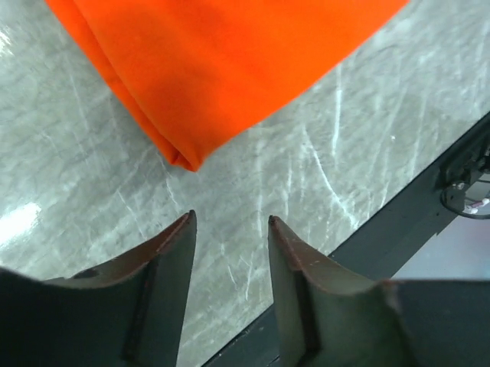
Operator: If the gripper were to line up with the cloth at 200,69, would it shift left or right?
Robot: The answer is left.
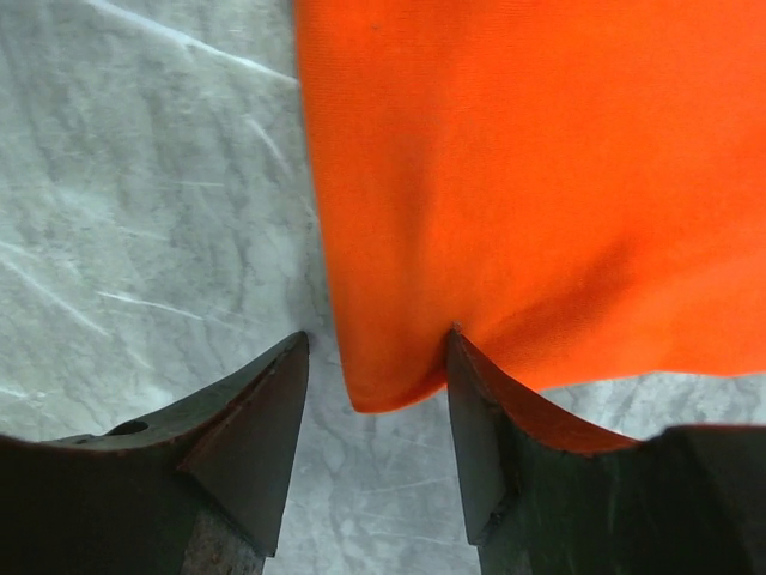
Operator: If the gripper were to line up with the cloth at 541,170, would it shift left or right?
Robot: The answer is right.
